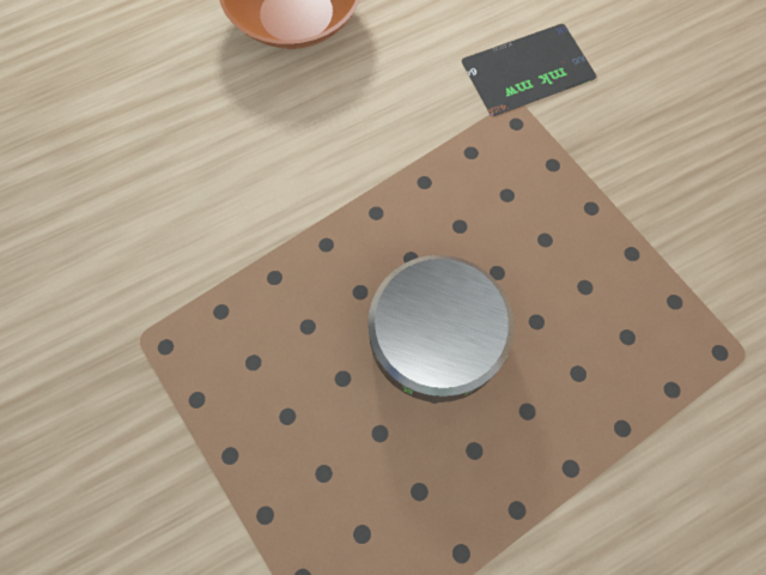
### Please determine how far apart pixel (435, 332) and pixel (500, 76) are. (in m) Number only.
0.21

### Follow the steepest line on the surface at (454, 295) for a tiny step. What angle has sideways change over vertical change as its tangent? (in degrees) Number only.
90

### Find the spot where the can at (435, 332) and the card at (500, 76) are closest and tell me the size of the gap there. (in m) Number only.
0.12

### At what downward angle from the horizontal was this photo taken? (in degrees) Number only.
71

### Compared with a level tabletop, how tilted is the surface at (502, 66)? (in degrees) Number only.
0

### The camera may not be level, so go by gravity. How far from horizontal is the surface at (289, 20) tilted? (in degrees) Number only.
0

